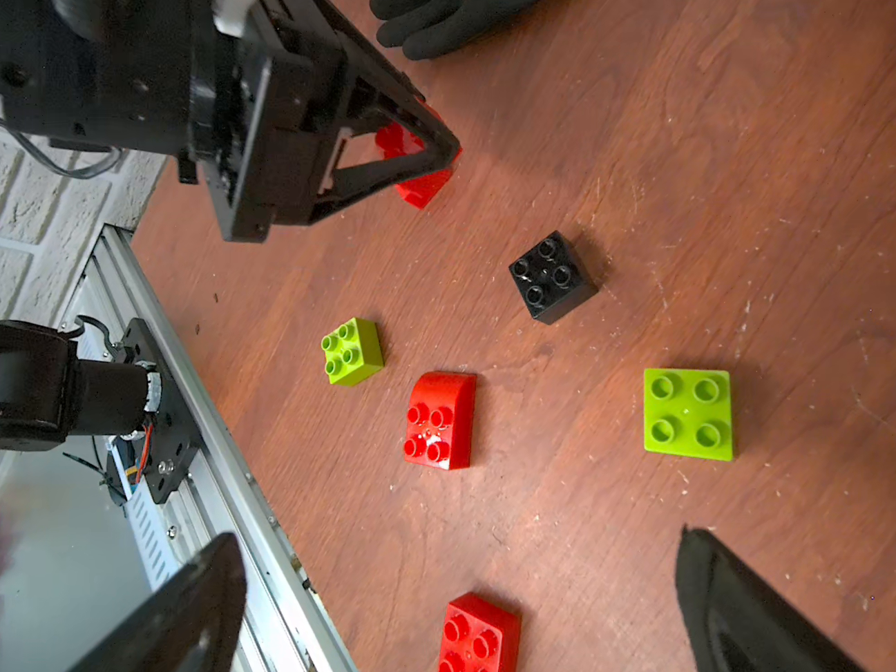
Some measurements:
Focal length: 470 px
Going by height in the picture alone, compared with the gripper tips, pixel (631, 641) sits lower.
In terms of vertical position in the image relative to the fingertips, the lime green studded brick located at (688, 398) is further up.
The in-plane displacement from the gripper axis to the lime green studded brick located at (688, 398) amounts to 8.7cm to the right and 2.8cm down.
